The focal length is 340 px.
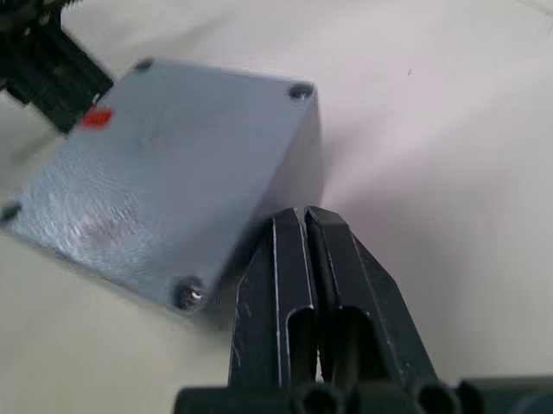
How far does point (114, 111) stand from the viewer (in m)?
0.110

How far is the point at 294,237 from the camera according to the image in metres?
0.083

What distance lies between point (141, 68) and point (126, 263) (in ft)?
0.258

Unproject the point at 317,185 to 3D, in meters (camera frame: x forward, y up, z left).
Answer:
(0.124, 0.006, -0.015)

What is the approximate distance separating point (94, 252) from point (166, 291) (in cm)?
2.2

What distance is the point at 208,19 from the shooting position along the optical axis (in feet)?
0.770

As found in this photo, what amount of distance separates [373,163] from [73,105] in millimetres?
127

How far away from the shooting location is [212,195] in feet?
0.277

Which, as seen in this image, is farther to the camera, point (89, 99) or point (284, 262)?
point (89, 99)

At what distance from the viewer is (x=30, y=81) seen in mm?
140

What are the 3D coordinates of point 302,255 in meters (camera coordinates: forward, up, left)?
(0.075, -0.012, -0.006)

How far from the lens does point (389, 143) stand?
14.5 centimetres

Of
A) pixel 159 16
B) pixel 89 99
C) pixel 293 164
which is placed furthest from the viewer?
pixel 159 16

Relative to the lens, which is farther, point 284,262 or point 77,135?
point 77,135

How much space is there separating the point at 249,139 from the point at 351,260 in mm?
45

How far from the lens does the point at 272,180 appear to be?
8.6cm

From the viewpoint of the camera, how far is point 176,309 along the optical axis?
0.072 meters

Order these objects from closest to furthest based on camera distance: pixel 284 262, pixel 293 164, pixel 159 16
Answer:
1. pixel 284 262
2. pixel 293 164
3. pixel 159 16

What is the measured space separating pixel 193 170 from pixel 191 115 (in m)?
0.023

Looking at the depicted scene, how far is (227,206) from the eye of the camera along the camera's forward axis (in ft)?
0.270

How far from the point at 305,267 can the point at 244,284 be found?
0.014 meters

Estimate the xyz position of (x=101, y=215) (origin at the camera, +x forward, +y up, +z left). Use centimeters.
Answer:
(8.6, -0.3, 4.4)

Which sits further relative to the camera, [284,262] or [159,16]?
[159,16]
